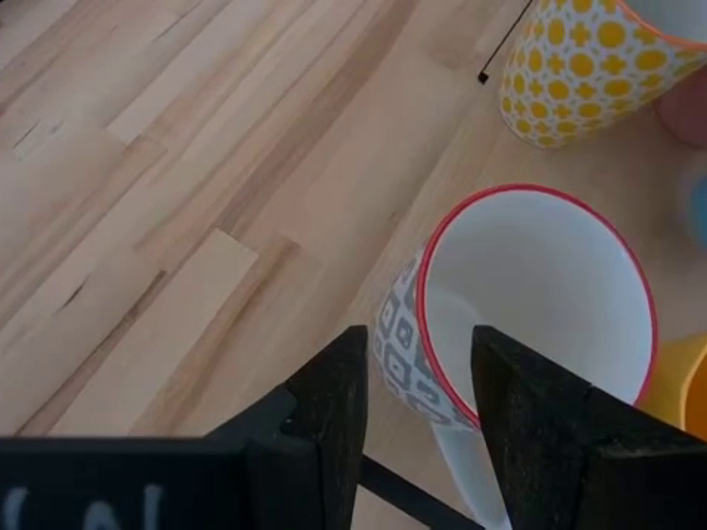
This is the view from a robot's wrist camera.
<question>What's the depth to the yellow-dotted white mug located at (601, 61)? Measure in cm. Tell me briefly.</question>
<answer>Depth: 21.7 centimeters.</answer>
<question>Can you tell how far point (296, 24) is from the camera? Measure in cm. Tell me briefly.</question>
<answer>Estimated at 46.0 centimeters.</answer>
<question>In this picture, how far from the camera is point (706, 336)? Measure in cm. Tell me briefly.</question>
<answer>About 17.6 centimeters.</answer>
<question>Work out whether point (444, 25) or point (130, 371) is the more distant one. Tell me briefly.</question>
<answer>Point (444, 25), I'd say.</answer>
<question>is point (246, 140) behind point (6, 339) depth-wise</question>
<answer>Yes.</answer>
